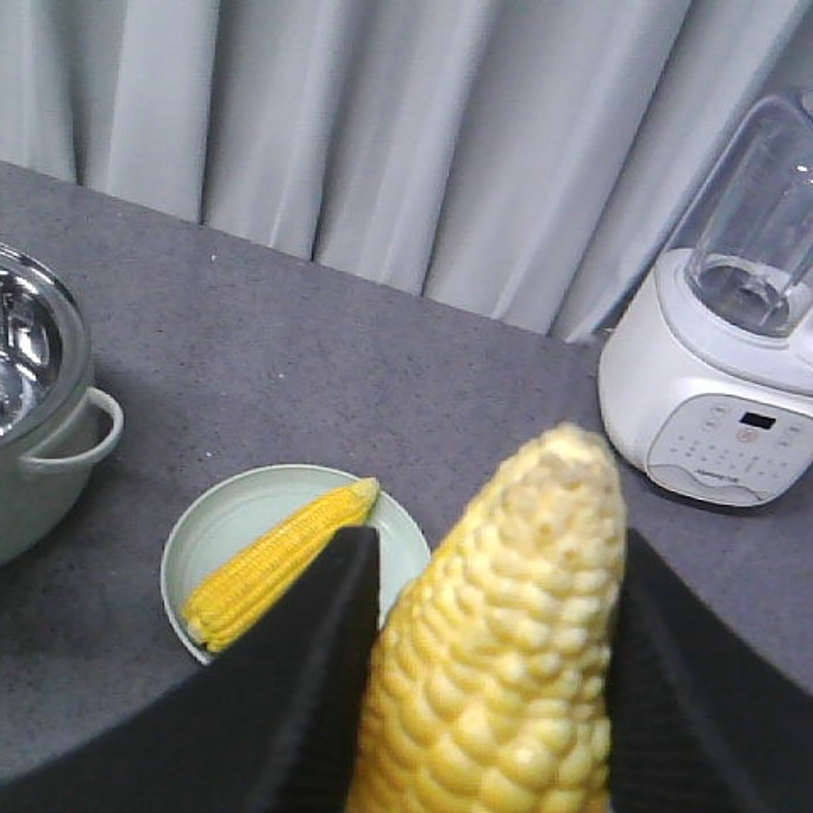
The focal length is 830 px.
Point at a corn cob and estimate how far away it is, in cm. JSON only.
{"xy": [481, 718], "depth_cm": 9.4}
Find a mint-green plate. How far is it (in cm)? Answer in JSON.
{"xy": [248, 503], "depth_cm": 66.5}
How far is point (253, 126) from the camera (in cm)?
86.3
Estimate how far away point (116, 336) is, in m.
0.762
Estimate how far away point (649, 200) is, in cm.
85.9
